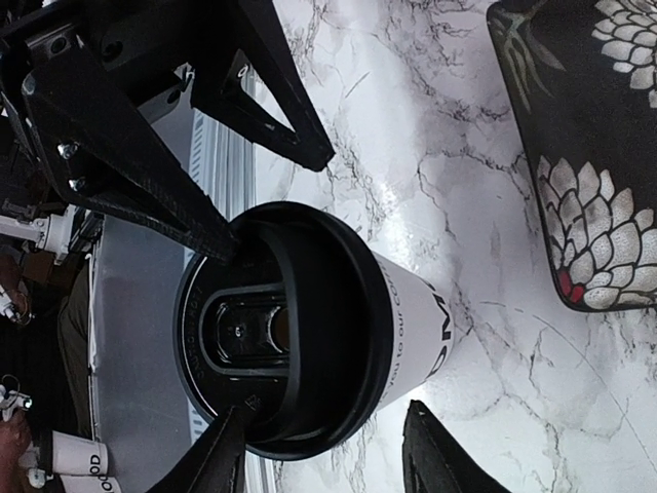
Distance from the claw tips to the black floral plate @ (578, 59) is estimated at 22.2 centimeters.
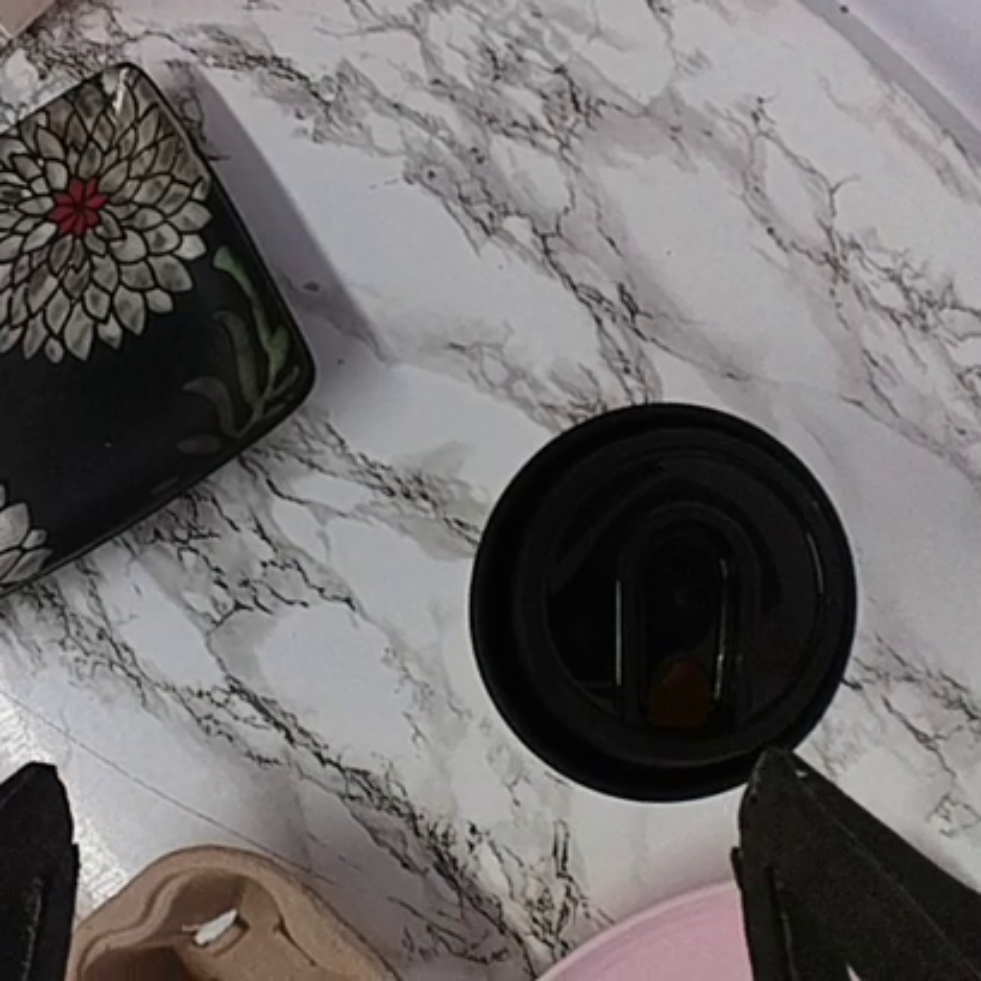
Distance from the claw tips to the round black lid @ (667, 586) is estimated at 8.7 centimeters.
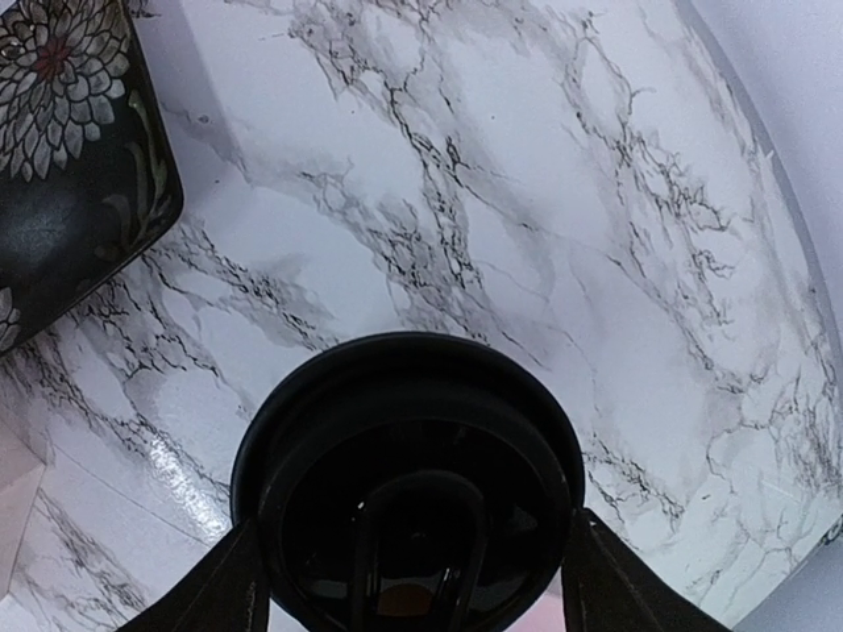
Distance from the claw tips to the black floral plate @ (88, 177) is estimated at 21.6 centimeters.
